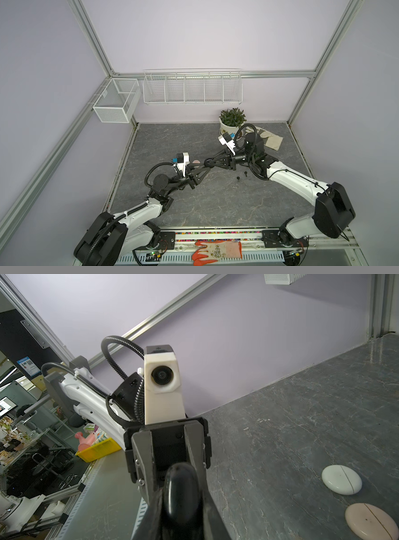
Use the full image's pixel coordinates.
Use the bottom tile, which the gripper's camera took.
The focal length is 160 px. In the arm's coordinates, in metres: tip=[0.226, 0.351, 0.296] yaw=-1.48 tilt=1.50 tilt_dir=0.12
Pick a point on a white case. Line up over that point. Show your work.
White case: at (341, 480)
Where the gripper would land: (178, 500)
Error right in the image ~ 0.173 m
Error up in the image ~ 0.118 m
Image right, in the arm's axes = (cos(yaw), sin(yaw)) = (cos(-1.48), sin(-1.48)) = (0.091, -0.996)
Image up, in the arm's axes = (-sin(yaw), cos(yaw)) = (0.996, 0.091)
Move = error right * image right + error up * image up = 0.173 * (0.091, -0.996) + 0.118 * (0.996, 0.091) = (0.133, -0.162) m
Goal = tip + move = (0.226, 0.351) + (0.133, -0.162) = (0.359, 0.189) m
Length of the move = sqrt(0.133**2 + (-0.162)**2) = 0.210 m
Lined up already (within 0.02 m)? 0.210 >= 0.02, so no
